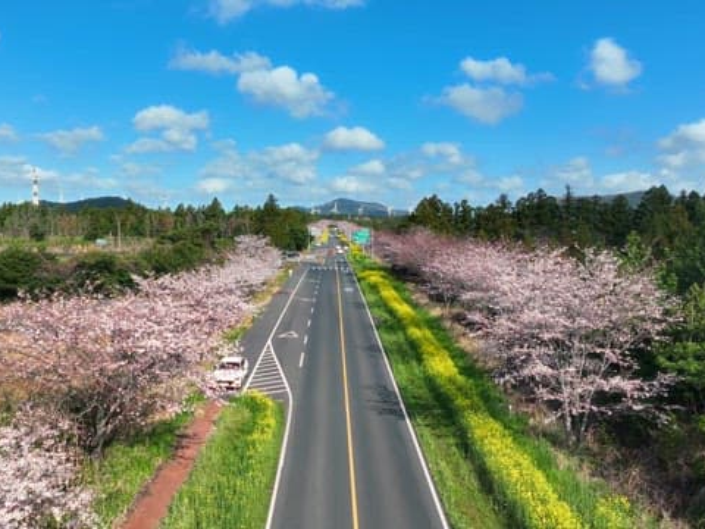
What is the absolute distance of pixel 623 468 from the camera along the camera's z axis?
23308 millimetres

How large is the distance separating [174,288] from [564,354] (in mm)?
23892

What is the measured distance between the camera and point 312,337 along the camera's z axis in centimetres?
4521

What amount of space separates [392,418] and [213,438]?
8.35 metres

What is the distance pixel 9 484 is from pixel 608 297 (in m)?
22.4

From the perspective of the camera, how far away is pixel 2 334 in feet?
64.4

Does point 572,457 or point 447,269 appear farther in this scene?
point 447,269

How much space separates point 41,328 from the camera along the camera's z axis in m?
18.7

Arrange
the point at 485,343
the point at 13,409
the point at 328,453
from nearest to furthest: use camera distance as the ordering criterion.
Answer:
the point at 13,409
the point at 328,453
the point at 485,343

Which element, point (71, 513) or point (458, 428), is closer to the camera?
point (71, 513)

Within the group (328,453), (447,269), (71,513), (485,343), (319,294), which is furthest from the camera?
(319,294)

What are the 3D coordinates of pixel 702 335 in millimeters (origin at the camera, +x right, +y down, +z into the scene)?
(13536, 2761, 23798)

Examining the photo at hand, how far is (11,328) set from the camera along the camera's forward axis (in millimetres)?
19650

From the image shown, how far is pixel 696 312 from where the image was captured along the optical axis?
24109mm

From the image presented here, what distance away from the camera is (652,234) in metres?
56.4

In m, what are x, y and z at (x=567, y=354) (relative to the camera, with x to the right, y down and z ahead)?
(9.19, 3.87, 26.02)

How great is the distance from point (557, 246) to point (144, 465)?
40495mm

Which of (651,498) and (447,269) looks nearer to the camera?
(651,498)

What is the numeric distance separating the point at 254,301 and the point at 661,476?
4417 cm

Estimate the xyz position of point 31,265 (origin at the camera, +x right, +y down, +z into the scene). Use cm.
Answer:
(-3174, 8, 5746)

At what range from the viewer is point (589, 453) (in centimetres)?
2486

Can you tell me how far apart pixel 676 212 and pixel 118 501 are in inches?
2552

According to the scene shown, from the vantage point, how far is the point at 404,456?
22.8 m
